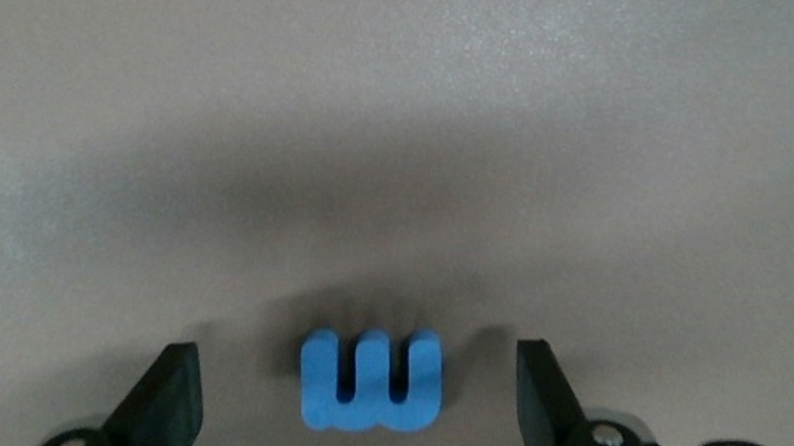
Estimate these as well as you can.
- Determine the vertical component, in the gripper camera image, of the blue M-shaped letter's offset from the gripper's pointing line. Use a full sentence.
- In gripper coordinates, the vertical delta from the gripper's pointing axis to the blue M-shaped letter is 0.4 inches down.
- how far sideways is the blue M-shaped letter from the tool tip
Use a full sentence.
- The horizontal offset in the image from the tool tip to the blue M-shaped letter is 0.2 inches to the right.
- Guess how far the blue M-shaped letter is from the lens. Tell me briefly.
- The depth of the blue M-shaped letter is 6.3 inches.
